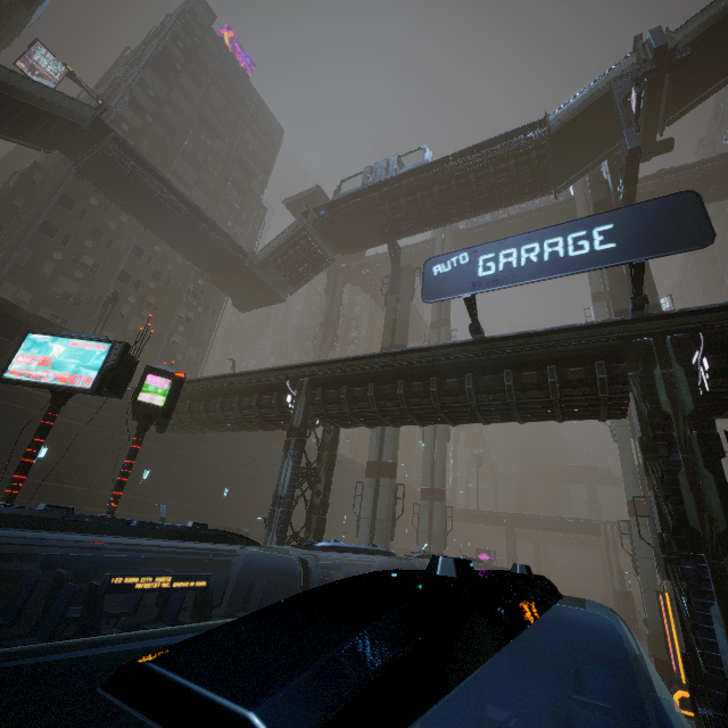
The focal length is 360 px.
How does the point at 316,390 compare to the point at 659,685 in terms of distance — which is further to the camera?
the point at 659,685

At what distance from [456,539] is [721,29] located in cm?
7800

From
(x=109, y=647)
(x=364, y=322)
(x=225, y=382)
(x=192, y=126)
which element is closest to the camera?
(x=109, y=647)

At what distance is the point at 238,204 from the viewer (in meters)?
45.7

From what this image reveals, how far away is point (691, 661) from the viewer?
965 cm

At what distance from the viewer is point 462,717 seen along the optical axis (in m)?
3.36

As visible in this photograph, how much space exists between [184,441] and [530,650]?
24854 mm

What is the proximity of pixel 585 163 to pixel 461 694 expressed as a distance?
31212 mm

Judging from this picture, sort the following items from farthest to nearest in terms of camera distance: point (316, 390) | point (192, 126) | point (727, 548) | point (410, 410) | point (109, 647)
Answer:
point (192, 126) → point (316, 390) → point (410, 410) → point (727, 548) → point (109, 647)

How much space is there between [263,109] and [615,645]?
6714 centimetres

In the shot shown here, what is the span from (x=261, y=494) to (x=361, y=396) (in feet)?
67.3

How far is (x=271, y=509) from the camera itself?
15.6 m

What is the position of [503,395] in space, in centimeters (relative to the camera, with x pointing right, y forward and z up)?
(483, 1261, -108)

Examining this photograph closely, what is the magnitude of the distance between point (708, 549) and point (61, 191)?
141ft

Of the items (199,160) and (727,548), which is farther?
(199,160)

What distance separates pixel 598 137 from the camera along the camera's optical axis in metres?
24.1

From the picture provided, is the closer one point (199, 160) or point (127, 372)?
point (127, 372)

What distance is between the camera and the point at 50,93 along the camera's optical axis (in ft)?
71.3

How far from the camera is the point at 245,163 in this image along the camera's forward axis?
163 feet

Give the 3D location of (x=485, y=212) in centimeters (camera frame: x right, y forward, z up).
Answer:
(939, 2820, 1177)

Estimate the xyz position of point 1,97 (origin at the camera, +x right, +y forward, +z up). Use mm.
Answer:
(-19875, 19969, 14633)

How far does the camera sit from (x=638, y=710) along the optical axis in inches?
195

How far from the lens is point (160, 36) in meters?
39.9
